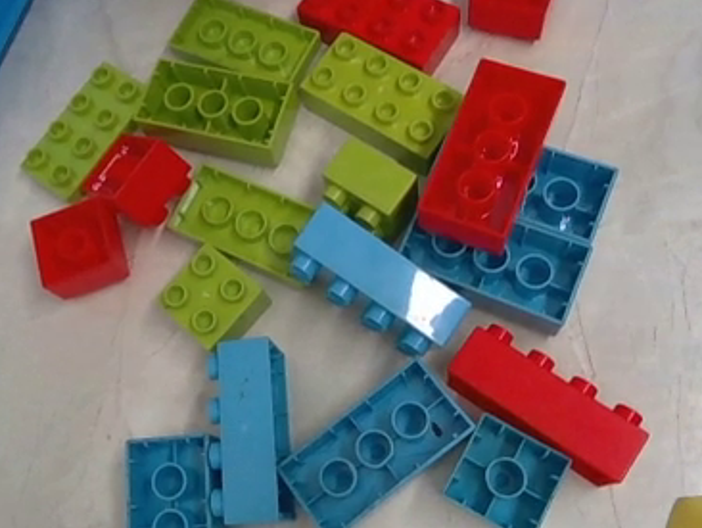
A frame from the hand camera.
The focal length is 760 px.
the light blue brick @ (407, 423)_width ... 0.030 m
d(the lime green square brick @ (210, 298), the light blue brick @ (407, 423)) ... 0.088 m
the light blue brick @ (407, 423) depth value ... 0.267 m
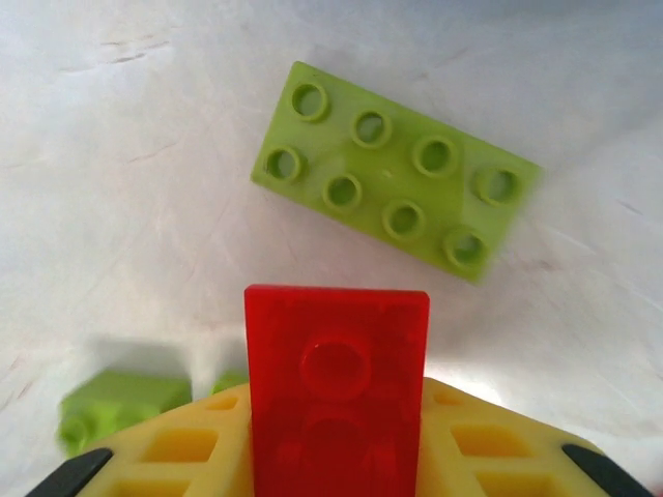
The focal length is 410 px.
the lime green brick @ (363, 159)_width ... 0.031 m
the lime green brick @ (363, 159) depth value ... 0.098 m
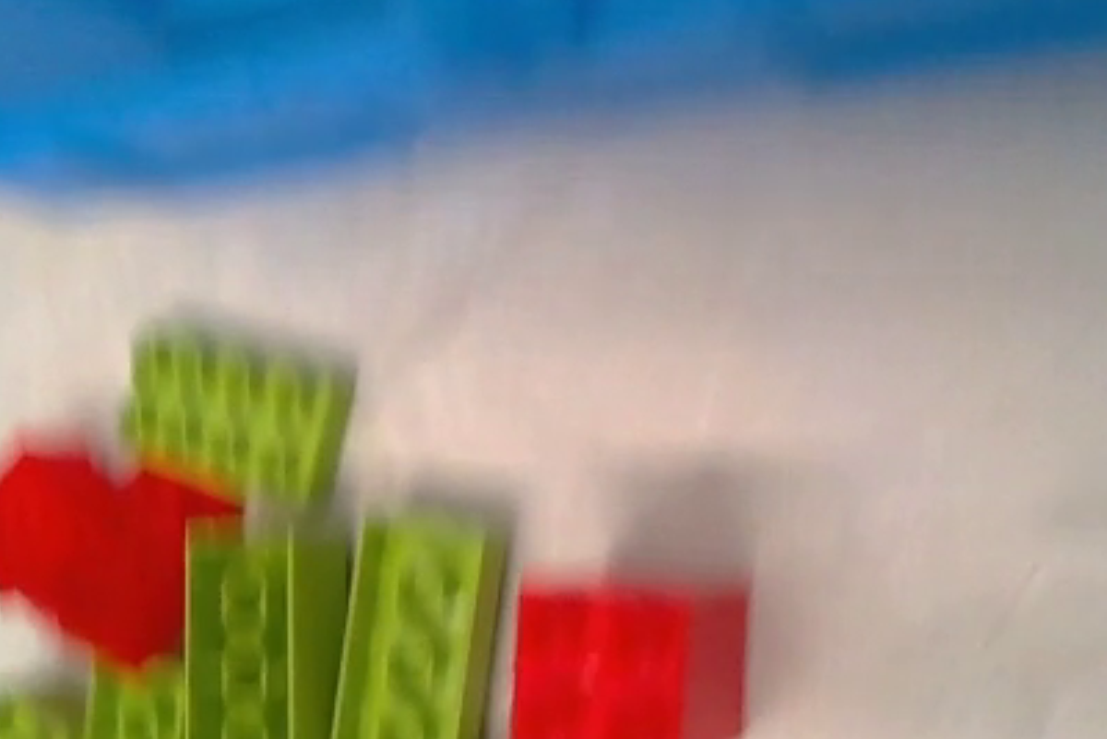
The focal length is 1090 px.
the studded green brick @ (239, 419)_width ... 0.034 m
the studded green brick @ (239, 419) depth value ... 0.264 m
